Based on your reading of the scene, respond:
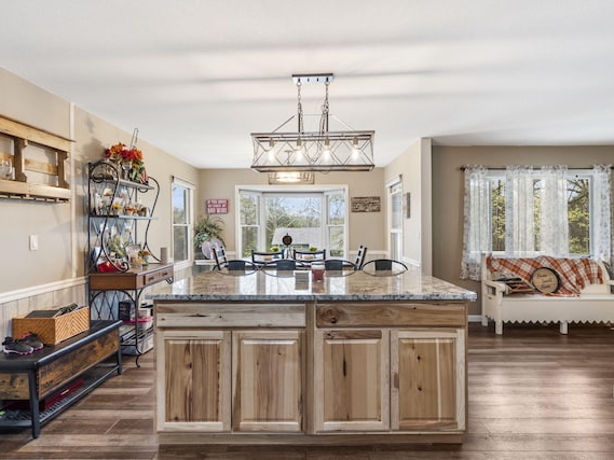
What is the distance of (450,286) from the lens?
2522 millimetres

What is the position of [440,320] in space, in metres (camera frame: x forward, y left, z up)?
(2.27, -0.76, -0.51)

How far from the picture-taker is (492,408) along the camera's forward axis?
2.76 metres

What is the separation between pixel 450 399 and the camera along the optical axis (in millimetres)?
2281

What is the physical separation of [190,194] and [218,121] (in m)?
2.90

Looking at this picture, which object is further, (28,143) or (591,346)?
(591,346)

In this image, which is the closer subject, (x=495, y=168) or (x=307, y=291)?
(x=307, y=291)

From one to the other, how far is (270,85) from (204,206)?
14.2ft

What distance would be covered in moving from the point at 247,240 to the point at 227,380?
204 inches

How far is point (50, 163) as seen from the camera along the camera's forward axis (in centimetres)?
322

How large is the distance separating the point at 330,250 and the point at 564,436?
17.1ft

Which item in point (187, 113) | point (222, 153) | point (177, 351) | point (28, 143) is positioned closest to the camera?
point (177, 351)

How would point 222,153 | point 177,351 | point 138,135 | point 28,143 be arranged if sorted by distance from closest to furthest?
point 177,351, point 28,143, point 138,135, point 222,153

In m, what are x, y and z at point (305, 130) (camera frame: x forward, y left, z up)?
(4.47, 0.01, 1.10)

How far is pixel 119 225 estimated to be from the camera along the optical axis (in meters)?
4.20

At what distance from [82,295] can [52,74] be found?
1.85 m

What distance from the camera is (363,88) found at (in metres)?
3.14

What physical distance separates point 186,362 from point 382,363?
111 centimetres

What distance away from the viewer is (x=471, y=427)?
2525 mm

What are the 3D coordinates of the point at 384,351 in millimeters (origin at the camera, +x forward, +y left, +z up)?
(2279, -442, -693)

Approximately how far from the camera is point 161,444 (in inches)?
93.0

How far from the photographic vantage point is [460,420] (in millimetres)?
2282

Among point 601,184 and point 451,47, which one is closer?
point 451,47
